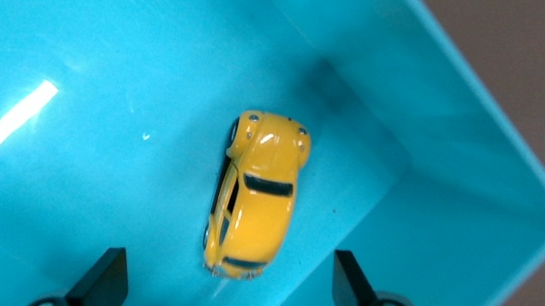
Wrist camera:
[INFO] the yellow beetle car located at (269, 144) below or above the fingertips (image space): above
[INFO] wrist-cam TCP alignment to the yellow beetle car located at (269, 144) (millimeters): right: 18 and up: 47
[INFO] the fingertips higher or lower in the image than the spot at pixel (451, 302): higher
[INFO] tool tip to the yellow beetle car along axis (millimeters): 41
